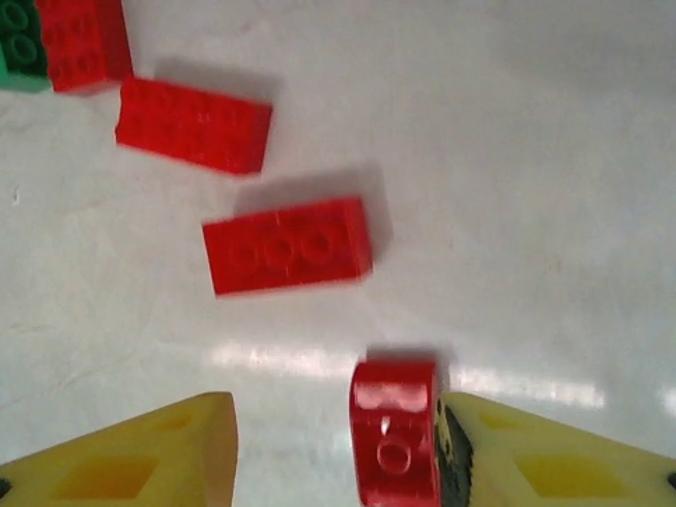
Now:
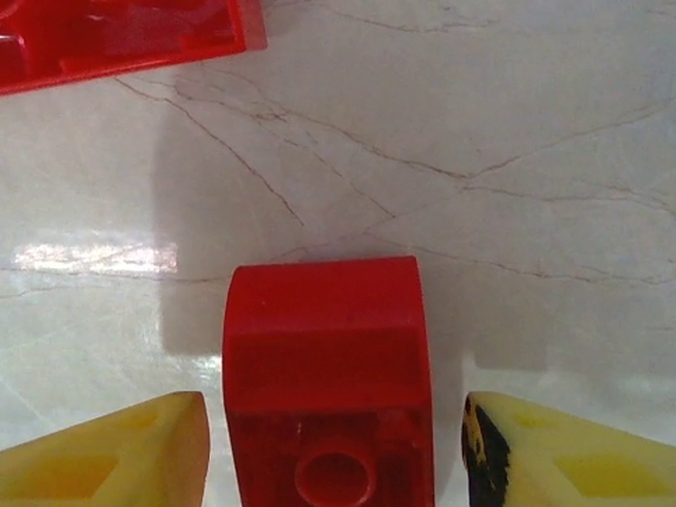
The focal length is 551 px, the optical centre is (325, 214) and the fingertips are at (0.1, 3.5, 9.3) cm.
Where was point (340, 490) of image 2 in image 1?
[396, 462]
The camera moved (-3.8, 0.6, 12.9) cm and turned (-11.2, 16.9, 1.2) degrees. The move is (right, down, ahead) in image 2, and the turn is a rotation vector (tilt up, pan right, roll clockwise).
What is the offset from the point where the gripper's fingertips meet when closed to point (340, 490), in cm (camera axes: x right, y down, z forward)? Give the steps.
In image 1: (396, 462)
Lens distortion: small
Corrected for the turn = (396, 462) rotated by (11.2, -16.9, -1.2) degrees = (236, 342)
Disparity in y = 342 − 490 = -148 px
Pixels from centre = 342 − 214 = 128 px
Depth = (focal length × move down − pixels from centre × move ahead) ÷ disparity = (551 × 0.6 − 128 × 12.9) ÷ (-148) = (330.6 − 1651.2) ÷ (-148) = -1320.6 ÷ (-148) = 8.9 cm
Right of the camera = (x − centre x) × depth ÷ focal length = (340 − 325) × 8.9 ÷ 551 = 0.2 cm
Down from the camera = (y − centre y) × depth ÷ focal length = (490 − 214) × 8.9 ÷ 551 = 4.5 cm
Offset = (right, down, depth) − fingertips = (0.2, 4.5, 8.9) − (0.1, 3.5, 9.3) = (0.1, 1.0, -0.4) cm
If I closed now, would that point be between the fingertips? yes
